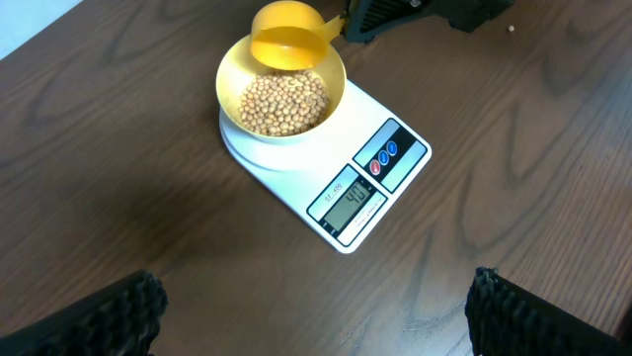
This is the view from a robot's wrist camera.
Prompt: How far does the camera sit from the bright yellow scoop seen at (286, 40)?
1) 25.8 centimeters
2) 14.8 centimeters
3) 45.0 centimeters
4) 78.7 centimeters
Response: 1) 25.8 centimeters

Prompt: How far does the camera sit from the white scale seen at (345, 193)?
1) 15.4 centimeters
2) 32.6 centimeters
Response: 2) 32.6 centimeters

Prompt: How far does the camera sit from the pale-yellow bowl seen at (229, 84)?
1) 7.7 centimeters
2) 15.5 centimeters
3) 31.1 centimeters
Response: 3) 31.1 centimeters

